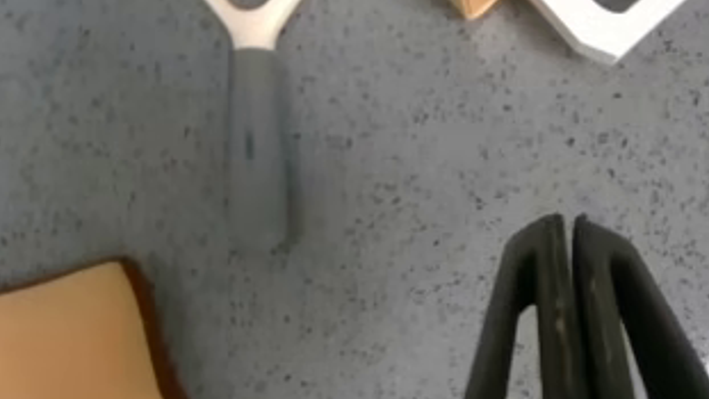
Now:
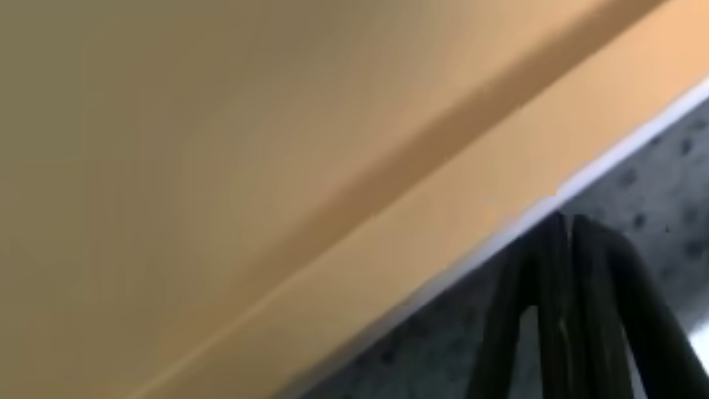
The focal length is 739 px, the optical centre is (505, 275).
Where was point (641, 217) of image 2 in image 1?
out of view
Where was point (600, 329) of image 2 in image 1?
on the gripper
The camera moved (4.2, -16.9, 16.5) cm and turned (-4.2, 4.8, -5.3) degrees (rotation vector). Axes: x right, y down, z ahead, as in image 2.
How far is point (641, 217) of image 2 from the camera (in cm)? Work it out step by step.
Match in image 1: out of view, so can't triangulate
Estimated depth ≈ 14.7 cm
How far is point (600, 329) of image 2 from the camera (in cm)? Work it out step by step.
Match in image 1: it moves with the camera, so can't triangulate
Estimated depth ≈ 9.3 cm
